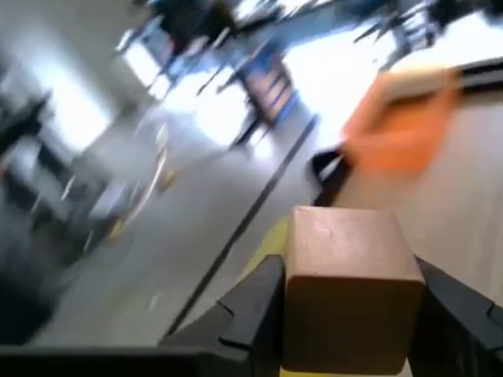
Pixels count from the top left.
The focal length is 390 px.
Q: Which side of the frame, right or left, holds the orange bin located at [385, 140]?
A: Right
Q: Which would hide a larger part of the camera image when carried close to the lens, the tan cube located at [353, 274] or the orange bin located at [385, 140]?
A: The orange bin
